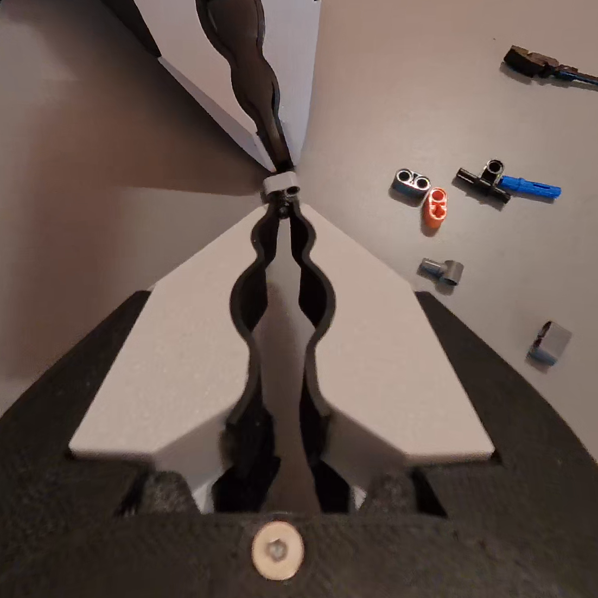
Input: How far is the black connector at column 494, row 172 located from the grey connector at column 280, row 184?
Output: Roughly 90mm
Input: How far away does the black connector at column 494, row 172 sit from the point where this was shot?
Output: Roughly 181mm
Input: Given pixel column 383, row 274 and the orange connector at column 436, row 207, return the one closer to the camera.
Output: Pixel column 383, row 274
Input: Please tell me whether pixel column 492, row 10 or pixel column 269, row 245 is farther from the camera.
Output: Pixel column 492, row 10
Input: Is pixel column 166, row 405 set back farther from the camera than the grey connector at column 280, row 184? (yes/no)
Output: No
Input: In terms of distance from the camera, does pixel column 524, row 91 exceed pixel column 401, row 451? (yes/no)
Output: Yes
Input: Now find how far pixel column 524, row 91 is from the orange connector at column 436, row 207.
Output: Roughly 80mm
